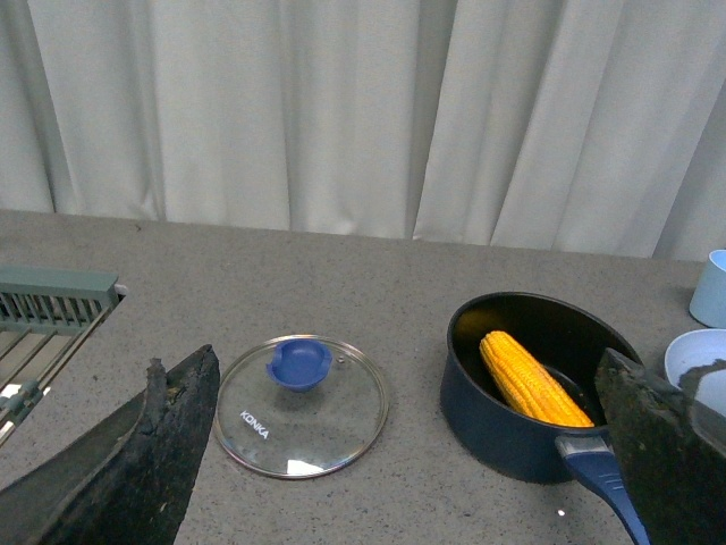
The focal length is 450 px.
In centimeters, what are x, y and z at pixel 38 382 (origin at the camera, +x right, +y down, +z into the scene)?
(-35.4, 11.2, 48.9)

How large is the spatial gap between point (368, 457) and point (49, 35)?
653mm

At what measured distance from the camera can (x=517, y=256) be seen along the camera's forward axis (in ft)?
2.328

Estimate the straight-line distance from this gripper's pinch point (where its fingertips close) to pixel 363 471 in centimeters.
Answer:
31.8

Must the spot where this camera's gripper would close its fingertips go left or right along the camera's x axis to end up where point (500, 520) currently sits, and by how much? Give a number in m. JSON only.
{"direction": "right", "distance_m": 0.099}

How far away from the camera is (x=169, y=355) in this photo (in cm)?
48.9

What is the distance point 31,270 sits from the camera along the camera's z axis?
0.603 metres

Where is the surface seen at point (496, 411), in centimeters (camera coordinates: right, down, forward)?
(10.4, 10.3, 35.2)

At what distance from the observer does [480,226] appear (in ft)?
2.362

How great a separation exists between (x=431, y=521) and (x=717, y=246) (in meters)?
0.678

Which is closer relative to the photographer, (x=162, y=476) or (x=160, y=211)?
(x=162, y=476)

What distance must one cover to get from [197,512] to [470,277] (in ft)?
1.482

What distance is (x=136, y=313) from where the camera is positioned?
1.793 ft

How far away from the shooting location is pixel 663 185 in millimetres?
667

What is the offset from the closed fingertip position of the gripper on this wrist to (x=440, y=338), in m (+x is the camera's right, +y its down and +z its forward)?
(0.082, 0.051, 0.432)

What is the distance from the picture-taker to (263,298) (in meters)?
0.581

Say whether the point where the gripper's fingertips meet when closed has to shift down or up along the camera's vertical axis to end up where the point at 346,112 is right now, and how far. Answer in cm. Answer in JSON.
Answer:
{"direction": "up", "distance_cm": 24.9}

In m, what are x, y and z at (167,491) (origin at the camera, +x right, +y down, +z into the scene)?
(-0.034, 0.036, 0.077)

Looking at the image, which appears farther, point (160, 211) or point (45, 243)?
point (160, 211)

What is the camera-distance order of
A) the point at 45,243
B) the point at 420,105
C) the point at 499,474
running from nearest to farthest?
the point at 499,474
the point at 420,105
the point at 45,243

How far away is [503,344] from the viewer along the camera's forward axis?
1.473ft

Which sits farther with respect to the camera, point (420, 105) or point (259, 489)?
point (420, 105)

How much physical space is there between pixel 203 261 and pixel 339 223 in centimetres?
21.7

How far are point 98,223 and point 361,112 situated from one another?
0.458m

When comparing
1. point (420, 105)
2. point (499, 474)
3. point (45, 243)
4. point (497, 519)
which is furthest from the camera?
point (45, 243)

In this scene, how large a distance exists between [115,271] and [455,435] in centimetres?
49.3

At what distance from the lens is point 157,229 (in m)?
0.714
